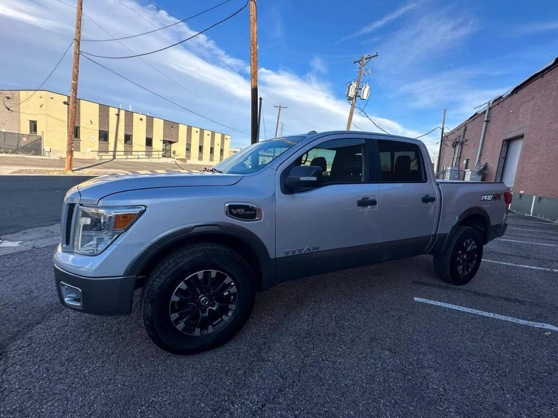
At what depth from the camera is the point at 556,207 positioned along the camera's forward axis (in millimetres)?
12075

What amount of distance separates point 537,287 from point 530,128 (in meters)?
15.5

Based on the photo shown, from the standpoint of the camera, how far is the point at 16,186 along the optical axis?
38.9 feet

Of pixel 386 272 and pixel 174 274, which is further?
pixel 386 272

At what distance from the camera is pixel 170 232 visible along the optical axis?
224 cm

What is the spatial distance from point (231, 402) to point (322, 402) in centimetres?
62

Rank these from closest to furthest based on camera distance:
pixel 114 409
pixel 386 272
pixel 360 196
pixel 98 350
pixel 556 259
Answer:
pixel 114 409, pixel 98 350, pixel 360 196, pixel 386 272, pixel 556 259

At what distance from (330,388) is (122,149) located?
47186mm

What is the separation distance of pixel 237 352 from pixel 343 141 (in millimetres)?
2390

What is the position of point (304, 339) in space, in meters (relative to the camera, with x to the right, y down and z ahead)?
(0.24, 1.21, 2.73)

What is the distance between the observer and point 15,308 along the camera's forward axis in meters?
3.05

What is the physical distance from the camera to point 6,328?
269 cm

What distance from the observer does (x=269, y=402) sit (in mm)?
2002

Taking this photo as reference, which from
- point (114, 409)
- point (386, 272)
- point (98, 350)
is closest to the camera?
point (114, 409)

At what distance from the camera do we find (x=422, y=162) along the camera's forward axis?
3.80 m

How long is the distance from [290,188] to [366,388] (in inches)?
66.7

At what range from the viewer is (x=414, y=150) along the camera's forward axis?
3813 mm

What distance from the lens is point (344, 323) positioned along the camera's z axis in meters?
3.01

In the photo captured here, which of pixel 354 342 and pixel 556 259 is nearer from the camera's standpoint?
pixel 354 342

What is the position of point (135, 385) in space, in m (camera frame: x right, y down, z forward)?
(-1.02, 1.25, 2.11)

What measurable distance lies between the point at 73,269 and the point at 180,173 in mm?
1142

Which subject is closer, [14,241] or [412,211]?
[412,211]

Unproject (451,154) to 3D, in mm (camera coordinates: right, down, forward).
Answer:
(21493, -6803, 35326)
